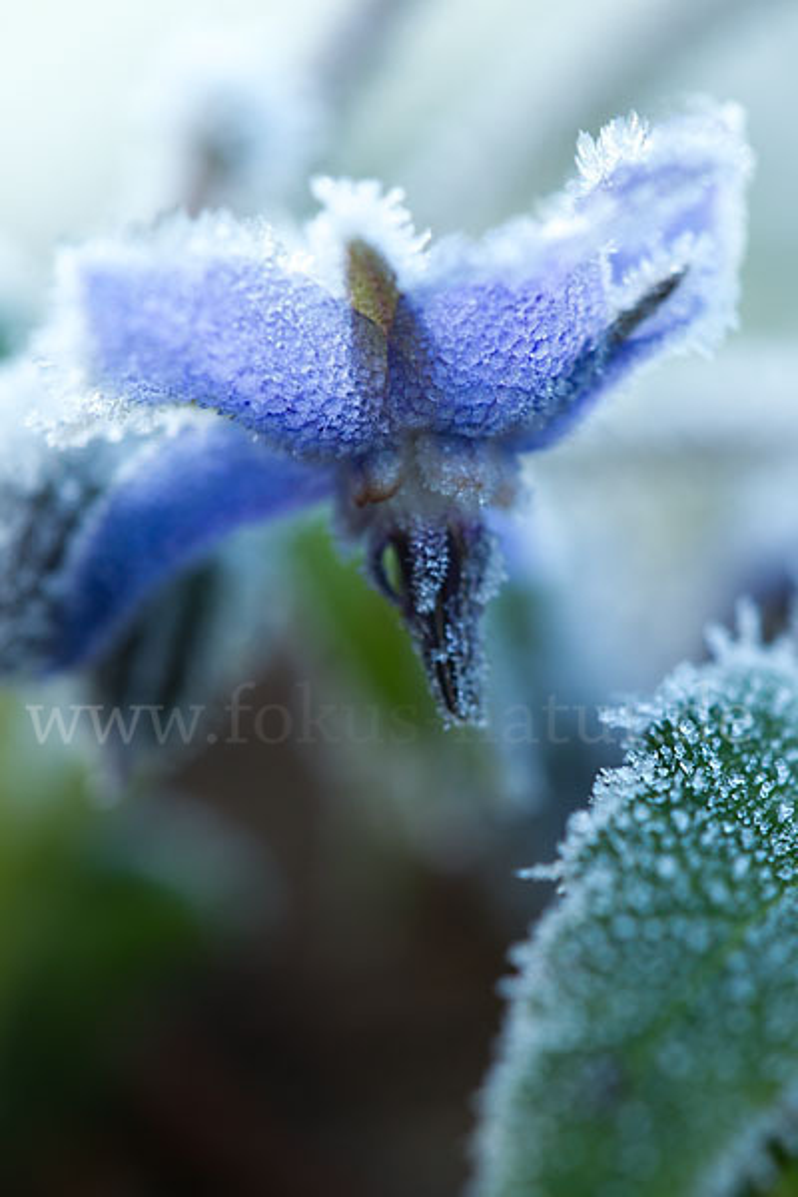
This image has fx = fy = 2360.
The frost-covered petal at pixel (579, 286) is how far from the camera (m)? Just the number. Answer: 0.064
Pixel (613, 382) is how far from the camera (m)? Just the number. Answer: 0.069
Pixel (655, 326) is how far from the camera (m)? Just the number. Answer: 0.069
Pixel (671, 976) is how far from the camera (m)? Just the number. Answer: 0.063
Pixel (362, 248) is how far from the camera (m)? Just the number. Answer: 0.064
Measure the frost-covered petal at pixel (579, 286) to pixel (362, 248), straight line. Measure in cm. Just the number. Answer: 0.6
